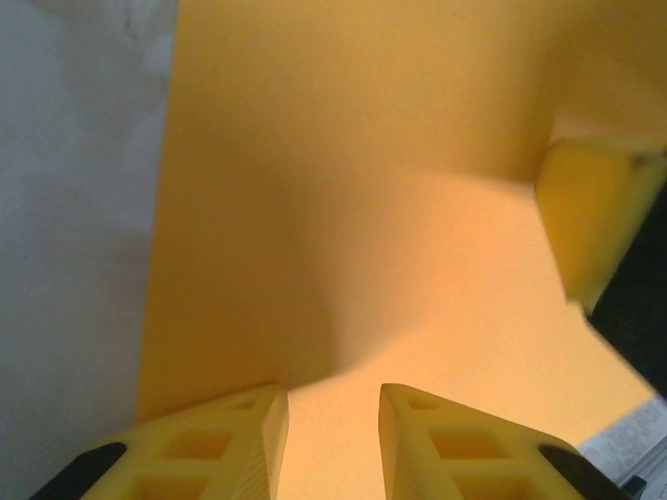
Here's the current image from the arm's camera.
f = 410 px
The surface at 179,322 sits 73 mm from the camera.
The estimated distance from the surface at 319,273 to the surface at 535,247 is 82 mm.
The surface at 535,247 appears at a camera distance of 131 mm.
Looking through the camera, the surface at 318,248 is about 84 mm away.
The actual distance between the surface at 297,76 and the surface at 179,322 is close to 47 mm.
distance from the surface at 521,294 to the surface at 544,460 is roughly 85 mm
